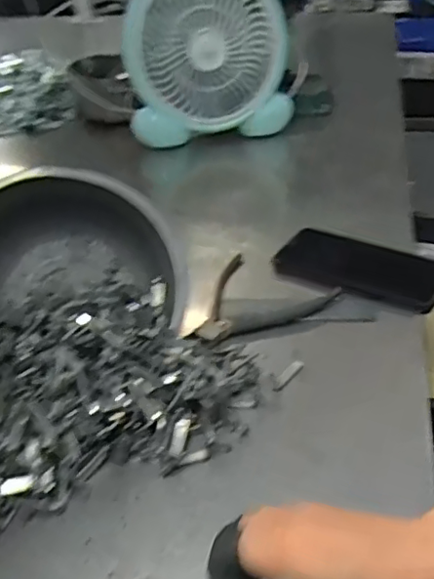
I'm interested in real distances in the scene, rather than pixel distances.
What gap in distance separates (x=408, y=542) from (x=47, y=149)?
2.676ft

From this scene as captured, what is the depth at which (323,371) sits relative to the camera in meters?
0.47

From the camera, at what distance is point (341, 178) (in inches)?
28.83

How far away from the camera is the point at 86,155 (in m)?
0.93

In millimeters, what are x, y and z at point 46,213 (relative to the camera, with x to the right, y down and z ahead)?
(-138, -61, 495)

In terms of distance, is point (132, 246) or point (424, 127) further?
point (424, 127)

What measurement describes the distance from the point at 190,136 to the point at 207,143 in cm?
3.1

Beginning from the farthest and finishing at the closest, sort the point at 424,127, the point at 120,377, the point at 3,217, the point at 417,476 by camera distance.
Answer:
the point at 424,127, the point at 3,217, the point at 120,377, the point at 417,476

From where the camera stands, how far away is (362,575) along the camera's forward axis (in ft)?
0.86

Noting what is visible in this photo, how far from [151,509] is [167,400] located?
82 millimetres

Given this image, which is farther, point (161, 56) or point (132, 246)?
point (161, 56)

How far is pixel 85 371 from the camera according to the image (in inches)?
17.16

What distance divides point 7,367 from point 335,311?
27.7 centimetres

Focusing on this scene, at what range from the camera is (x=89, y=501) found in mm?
389

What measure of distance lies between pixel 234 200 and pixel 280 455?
40.1cm

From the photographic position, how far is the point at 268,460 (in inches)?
16.01

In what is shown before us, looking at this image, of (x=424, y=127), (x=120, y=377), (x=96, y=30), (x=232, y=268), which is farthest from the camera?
(x=424, y=127)

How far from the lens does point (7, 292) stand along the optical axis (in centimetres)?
50.1

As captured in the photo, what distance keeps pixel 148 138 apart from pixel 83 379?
515mm

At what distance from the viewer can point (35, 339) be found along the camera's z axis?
1.486 ft

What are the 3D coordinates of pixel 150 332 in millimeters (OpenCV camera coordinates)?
(-50, 33, 454)

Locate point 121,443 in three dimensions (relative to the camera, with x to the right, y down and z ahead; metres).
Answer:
(-0.067, 0.110, 0.415)

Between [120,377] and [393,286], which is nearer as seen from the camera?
[120,377]
